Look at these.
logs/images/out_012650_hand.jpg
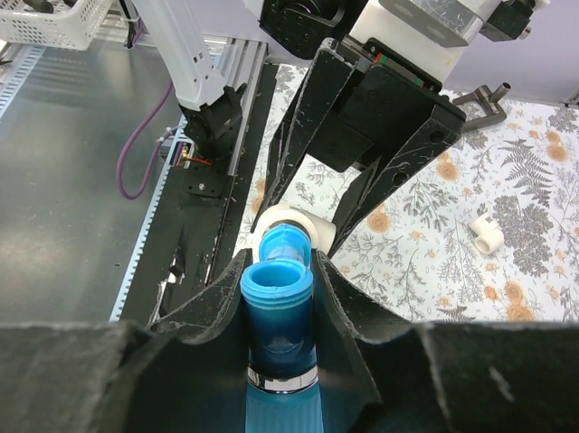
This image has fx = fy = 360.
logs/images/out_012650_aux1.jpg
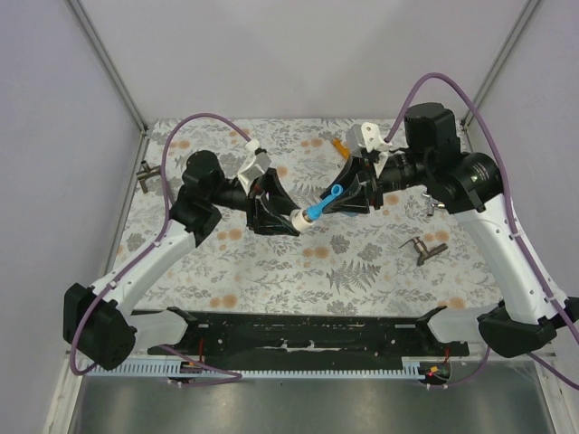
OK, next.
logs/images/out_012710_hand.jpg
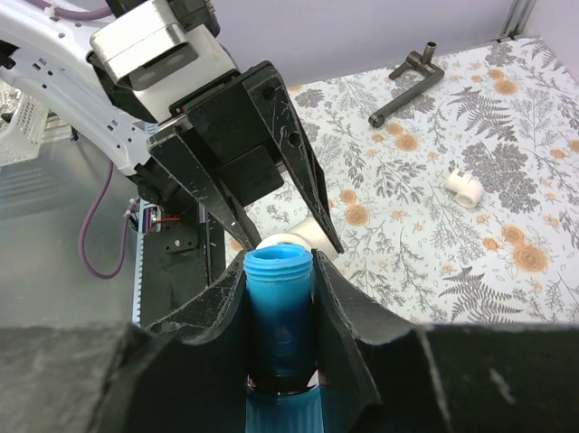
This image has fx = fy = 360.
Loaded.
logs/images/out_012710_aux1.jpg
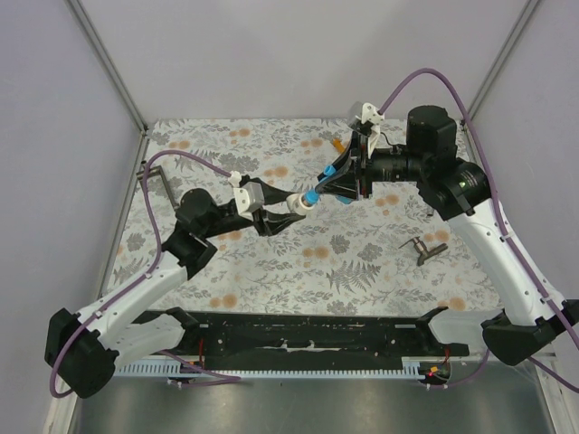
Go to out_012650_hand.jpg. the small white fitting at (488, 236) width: 47 millimetres
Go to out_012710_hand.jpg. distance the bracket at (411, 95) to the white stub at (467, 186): 242 millimetres
